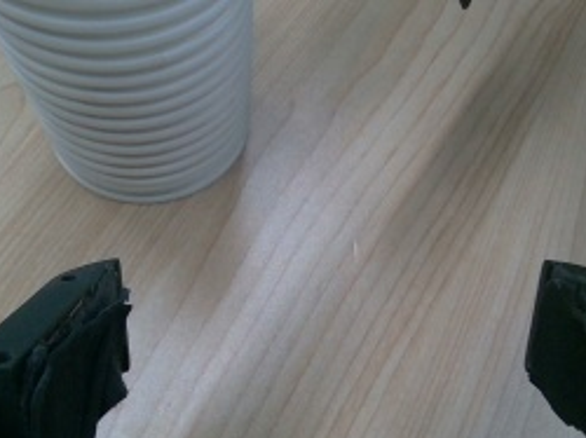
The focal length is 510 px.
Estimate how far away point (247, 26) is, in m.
0.143
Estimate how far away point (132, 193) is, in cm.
17.1
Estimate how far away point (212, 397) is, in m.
0.151
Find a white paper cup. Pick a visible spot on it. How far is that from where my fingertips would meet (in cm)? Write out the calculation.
Where the fingertips would meet: at (321, 290), depth ~ 11.2 cm
White paper cup: at (132, 66), depth ~ 12.3 cm
Ahead = object depth - fingertip depth = 12.3 - 11.2 = 1.1 cm
Right of the fingertips ~ -4.5 cm
Down from the fingertips ~ -5.4 cm
Straight-line distance = sqrt(ahead**2 + right**2 + down**2) = sqrt(1.1**2 + (-4.5)**2 + (-5.4)**2) = 7.1 cm
